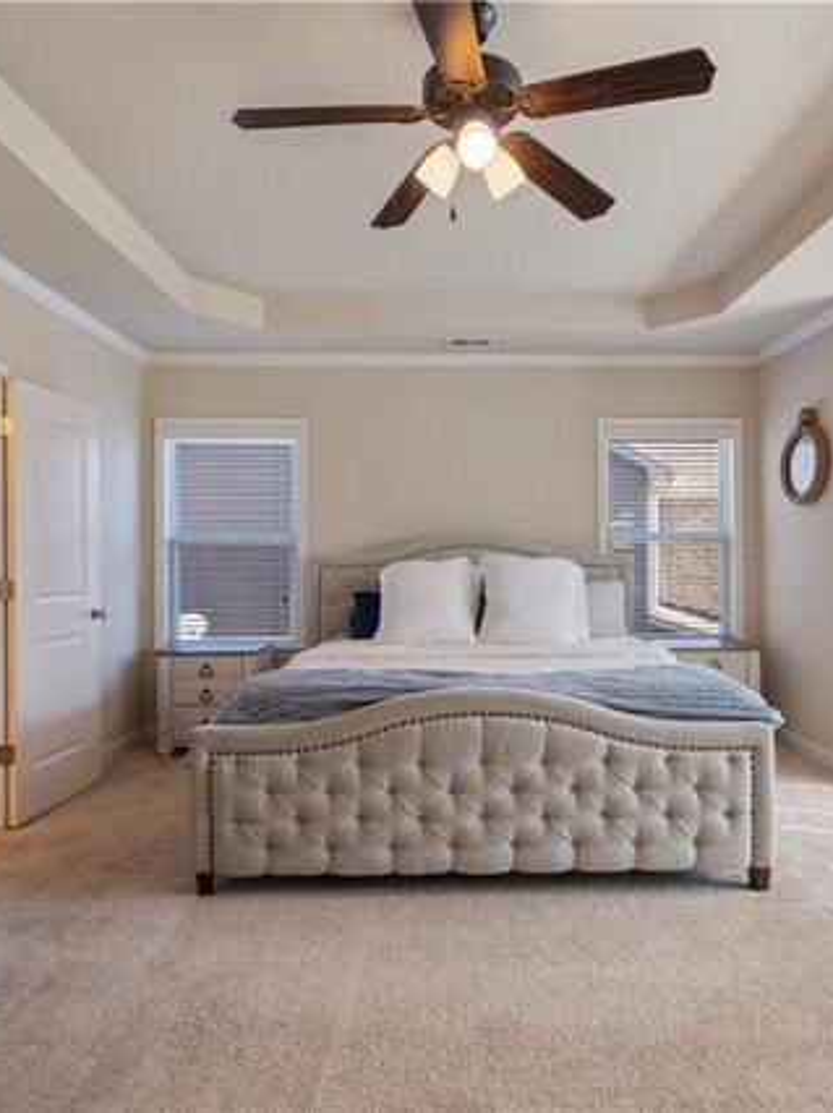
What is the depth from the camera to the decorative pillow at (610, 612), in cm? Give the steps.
Edges: (607, 578), (607, 638)
True size parallel to the image plane ≈ 37.5 cm
Apparent size = 638 − 578 = 60 px
Focal length ≈ 760 px
Depth = focal length × true size / apparent size = 760 × 37.5 / 60 = 475.0 cm
